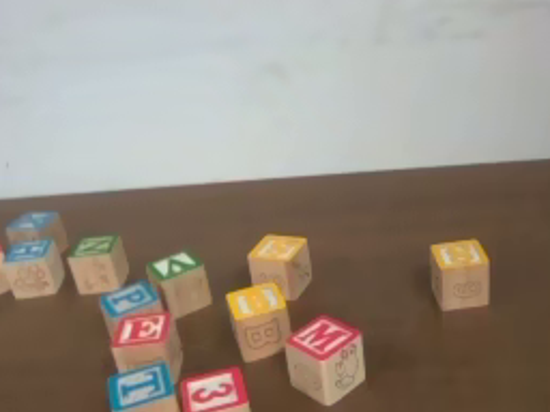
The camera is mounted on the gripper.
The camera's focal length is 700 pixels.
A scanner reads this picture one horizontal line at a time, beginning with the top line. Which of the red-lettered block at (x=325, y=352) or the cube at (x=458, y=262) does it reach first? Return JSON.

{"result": "the cube"}

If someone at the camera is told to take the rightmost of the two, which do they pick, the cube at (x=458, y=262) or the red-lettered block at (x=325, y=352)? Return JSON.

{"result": "the cube"}

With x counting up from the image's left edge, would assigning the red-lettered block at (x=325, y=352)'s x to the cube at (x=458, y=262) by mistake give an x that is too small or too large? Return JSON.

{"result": "too small"}

